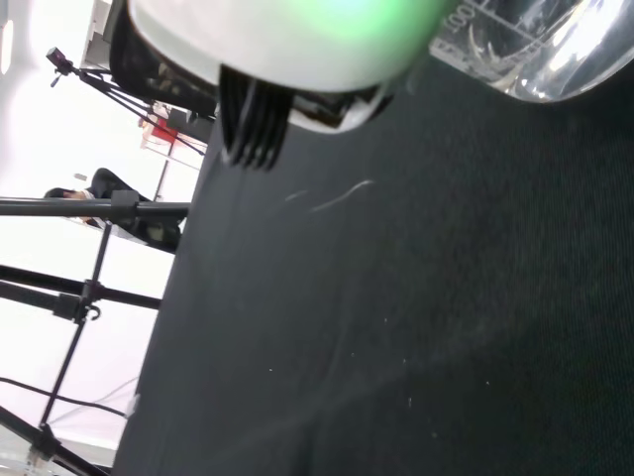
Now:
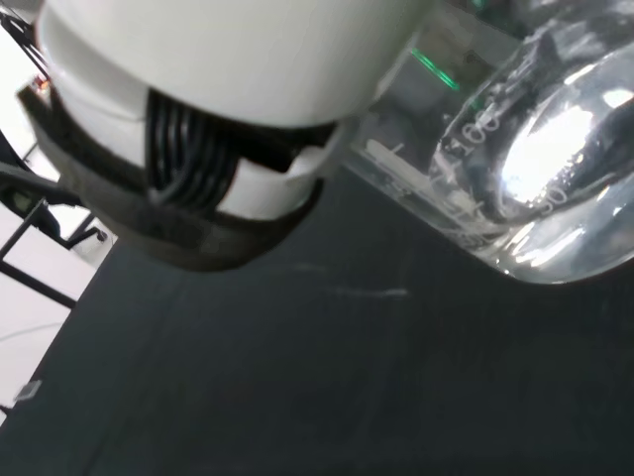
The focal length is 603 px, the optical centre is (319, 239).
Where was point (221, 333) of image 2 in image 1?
[238, 298]
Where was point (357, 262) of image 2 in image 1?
[328, 169]
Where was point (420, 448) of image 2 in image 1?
[385, 366]
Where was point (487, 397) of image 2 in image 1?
[443, 274]
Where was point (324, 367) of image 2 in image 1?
[307, 301]
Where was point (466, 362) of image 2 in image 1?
[421, 239]
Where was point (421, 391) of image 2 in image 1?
[384, 293]
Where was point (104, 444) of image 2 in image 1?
[170, 443]
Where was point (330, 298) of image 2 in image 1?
[310, 221]
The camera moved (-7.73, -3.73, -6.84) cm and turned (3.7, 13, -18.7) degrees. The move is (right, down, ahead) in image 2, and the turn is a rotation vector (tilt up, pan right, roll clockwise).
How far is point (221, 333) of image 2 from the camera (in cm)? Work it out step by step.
In image 1: (238, 298)
Lens distortion: small
Corrected for the turn = (238, 298) rotated by (-3.7, -13, 18.7) degrees = (70, 288)
Parallax in x = 70 − 221 = -151 px
Pixels from centre = 70 − 319 = -249 px
Depth = (focal length × move right − pixels from centre × move ahead) ÷ parallax = (603 × (-7.73) − (-249) × (-6.84)) ÷ (-151) = (-4661.19 − 1703.16) ÷ (-151) = -6364.35 ÷ (-151) = 42.1 cm
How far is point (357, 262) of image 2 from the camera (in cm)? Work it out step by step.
In image 1: (328, 169)
Lens distortion: small
Corrected for the turn = (328, 169) rotated by (-3.7, -13, 18.7) degrees = (208, 191)
Parallax in x = 208 − 357 = -149 px
Pixels from centre = 208 − 319 = -111 px
Depth = (focal length × move right − pixels from centre × move ahead) ÷ parallax = (603 × (-7.73) − (-111) × (-6.84)) ÷ (-149) = (-4661.19 − 759.24) ÷ (-149) = -5420.43 ÷ (-149) = 36.4 cm
